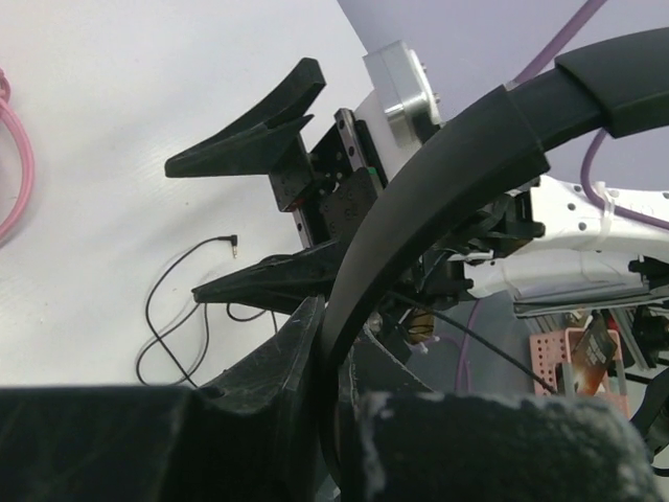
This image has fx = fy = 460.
### Estimate the camera's range to pixel [413, 166].
around 83 millimeters

### please estimate depth for pixel [475, 306]
around 827 millimeters

### Is pixel [45, 174] more than 660 millimeters from where the picture was taken? Write 1 for yes and 0 for no.
0

### distance from pixel [38, 210] to pixel [471, 117]?
around 470 millimeters

### How far away does pixel [471, 117] sit from the point where this was shot?
around 75 millimeters

### Is pixel [132, 36] nearer to the point the photo was taken from than pixel [38, 210]? Write 1 for yes and 0 for no.
0

### How much is the distance from pixel [45, 174] to pixel [413, 166]?
around 470 millimeters

